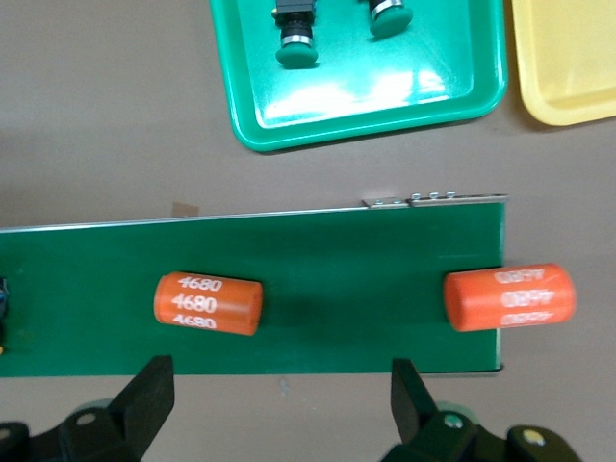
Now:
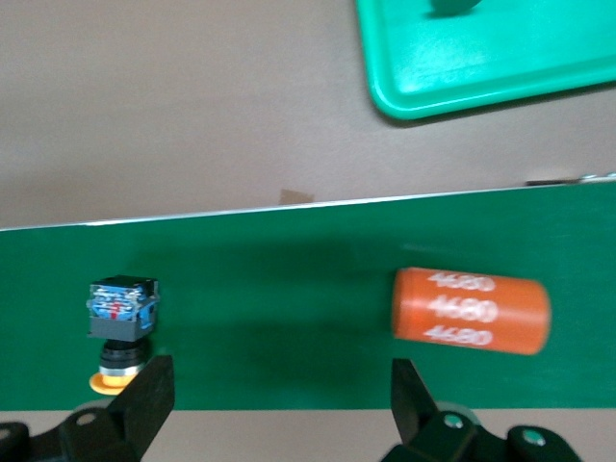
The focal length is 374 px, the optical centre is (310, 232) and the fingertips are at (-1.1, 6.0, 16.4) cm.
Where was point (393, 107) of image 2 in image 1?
[250, 142]
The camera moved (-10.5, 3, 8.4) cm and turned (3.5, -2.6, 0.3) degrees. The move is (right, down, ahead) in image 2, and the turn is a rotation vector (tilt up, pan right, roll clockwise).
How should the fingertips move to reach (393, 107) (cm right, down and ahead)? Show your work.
Same point in image 1: (250, 142)
Lens distortion: small
Corrected for the turn = (250, 142) rotated by (-3.5, 2.6, -0.3) degrees = (268, 167)
Shift in x = 268 - 393 = -125 px
Pixels from centre = 268 - 310 = -42 px
Depth = (focal length × move right - pixels from centre × move ahead) / shift = (374 × (-10.5) - (-42) × 8.4) / (-125) = (-3927 - (-352.8)) / (-125) = -3574.2 / (-125) = 28.6 cm
Right of the camera = (x - centre x) × depth / focal length = (393 - 310) × 28.6 / 374 = 6.3 cm
Down from the camera = (y - centre y) × depth / focal length = (107 - 232) × 28.6 / 374 = -9.6 cm
From the fingertips = (right, down, depth) - fingertips = (6.3, -9.6, 28.6) - (-1.1, 6.0, 16.4) = (7.4, -15.6, 12.2) cm
Would the fingertips close on that exact spot? no
